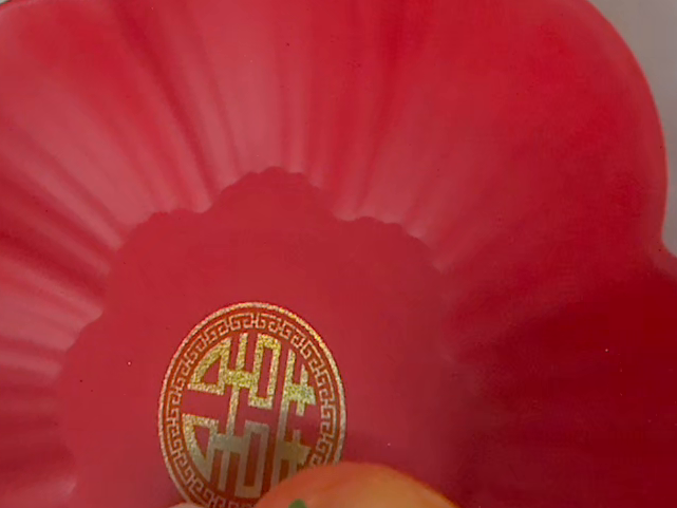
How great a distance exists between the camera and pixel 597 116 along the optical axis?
15.1 centimetres

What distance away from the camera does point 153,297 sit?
0.230 m

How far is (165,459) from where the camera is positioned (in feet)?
0.719

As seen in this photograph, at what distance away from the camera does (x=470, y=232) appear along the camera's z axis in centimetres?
19.0

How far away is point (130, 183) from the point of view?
9.04 inches

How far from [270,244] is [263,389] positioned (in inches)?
1.60

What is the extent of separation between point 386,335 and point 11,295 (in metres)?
0.123

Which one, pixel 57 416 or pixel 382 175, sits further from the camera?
pixel 57 416

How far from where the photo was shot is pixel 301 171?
21.9 centimetres

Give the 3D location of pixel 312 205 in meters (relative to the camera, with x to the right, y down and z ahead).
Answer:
(-0.009, -0.015, 0.217)

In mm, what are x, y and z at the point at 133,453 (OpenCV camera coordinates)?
(-64, 57, 223)

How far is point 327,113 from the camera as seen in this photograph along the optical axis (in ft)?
0.675

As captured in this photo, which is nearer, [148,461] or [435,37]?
[435,37]

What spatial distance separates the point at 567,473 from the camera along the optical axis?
6.76 inches

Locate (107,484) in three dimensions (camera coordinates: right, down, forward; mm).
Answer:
(-73, 66, 224)

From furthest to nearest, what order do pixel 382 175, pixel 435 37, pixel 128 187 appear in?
pixel 128 187 > pixel 382 175 > pixel 435 37

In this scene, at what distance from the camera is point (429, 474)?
0.194 metres

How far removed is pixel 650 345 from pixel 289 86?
116 mm

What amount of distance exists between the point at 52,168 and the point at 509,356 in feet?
0.491

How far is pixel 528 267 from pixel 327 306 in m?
0.062

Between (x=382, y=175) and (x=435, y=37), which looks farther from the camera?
(x=382, y=175)

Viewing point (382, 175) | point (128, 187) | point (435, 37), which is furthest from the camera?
point (128, 187)

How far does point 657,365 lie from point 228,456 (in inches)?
4.79
